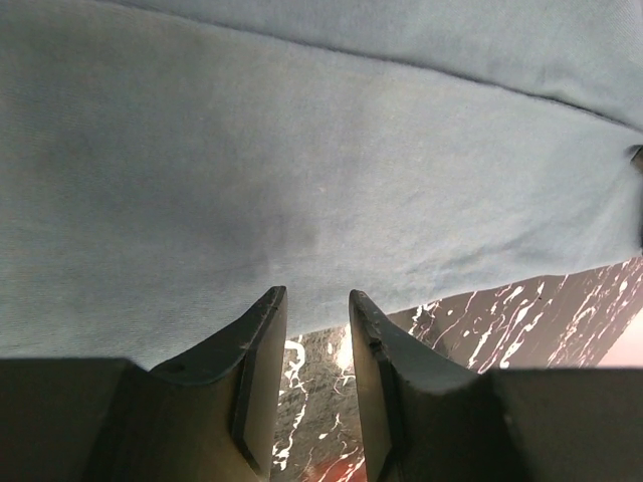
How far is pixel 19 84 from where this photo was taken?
0.305 feet

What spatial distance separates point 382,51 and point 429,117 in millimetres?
39

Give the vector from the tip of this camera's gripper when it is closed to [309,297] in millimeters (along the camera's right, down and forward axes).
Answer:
(-4, 6, 39)

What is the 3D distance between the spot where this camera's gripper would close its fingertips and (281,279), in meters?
0.029

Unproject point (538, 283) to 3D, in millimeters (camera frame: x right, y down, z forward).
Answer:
(185, 34, 335)

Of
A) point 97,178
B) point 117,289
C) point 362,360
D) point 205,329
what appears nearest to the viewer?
point 362,360

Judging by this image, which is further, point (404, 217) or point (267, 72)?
point (404, 217)

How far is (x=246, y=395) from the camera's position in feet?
0.223

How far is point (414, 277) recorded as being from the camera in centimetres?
21.9

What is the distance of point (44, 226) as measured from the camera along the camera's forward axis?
0.369ft

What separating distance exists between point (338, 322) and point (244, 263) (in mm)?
73

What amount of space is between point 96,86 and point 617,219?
0.375 metres

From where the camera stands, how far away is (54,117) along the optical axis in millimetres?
100

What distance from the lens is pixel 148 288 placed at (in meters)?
0.141

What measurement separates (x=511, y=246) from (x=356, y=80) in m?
0.172

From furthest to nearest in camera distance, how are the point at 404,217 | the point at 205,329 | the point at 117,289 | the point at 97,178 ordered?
the point at 404,217 → the point at 205,329 → the point at 117,289 → the point at 97,178

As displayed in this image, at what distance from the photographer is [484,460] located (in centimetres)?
3.3

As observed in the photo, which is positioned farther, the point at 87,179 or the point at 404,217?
the point at 404,217

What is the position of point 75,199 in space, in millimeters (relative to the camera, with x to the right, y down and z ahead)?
(-72, -13, 113)

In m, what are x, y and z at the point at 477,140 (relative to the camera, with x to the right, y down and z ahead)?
(0.075, -0.050, 0.188)

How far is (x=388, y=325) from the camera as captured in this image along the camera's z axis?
0.103 m

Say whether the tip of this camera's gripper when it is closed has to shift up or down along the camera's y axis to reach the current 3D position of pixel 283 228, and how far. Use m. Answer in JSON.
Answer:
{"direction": "up", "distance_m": 0.026}

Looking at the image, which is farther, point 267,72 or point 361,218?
point 361,218

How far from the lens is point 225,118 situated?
123mm

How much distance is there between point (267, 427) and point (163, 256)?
7.2 centimetres

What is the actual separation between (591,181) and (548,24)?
14.4cm

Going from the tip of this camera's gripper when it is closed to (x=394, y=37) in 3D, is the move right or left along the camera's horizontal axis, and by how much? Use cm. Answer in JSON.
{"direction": "right", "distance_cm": 2.7}
